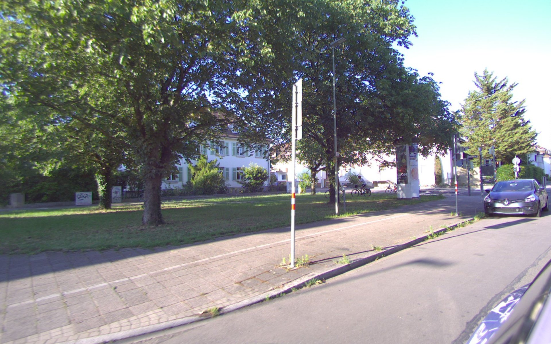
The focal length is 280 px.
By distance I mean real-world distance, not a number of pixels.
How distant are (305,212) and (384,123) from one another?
24.0ft

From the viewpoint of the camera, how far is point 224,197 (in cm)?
2895

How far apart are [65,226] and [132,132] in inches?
160

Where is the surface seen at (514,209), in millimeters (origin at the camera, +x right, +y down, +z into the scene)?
(9284, 1498, 10895)

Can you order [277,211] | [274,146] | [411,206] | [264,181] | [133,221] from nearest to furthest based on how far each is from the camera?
[133,221] → [277,211] → [411,206] → [274,146] → [264,181]

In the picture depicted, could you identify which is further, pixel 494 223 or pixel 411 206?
pixel 411 206

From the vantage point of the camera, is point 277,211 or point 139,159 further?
point 277,211

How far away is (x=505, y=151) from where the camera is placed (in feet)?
128

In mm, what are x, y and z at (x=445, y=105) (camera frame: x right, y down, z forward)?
(14765, -5209, 24217)

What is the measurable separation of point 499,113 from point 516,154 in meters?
6.88

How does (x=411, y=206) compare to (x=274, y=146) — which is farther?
(x=274, y=146)

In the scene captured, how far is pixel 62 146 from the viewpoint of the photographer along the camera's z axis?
13.3 meters

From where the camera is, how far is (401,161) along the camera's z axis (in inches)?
741

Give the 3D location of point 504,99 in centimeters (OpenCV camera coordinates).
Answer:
(3307, -955, 4050)

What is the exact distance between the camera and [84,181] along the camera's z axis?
79.9 feet

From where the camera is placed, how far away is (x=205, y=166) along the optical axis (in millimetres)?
33731

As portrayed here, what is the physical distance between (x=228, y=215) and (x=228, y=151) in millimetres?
26067

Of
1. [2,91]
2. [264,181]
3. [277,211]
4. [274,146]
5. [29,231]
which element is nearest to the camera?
[2,91]

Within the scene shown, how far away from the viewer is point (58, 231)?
9.15 metres

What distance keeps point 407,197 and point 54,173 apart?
27133mm

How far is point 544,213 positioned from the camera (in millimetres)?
10985

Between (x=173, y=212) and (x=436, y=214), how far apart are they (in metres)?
11.9

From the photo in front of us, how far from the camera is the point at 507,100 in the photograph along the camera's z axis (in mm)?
40465
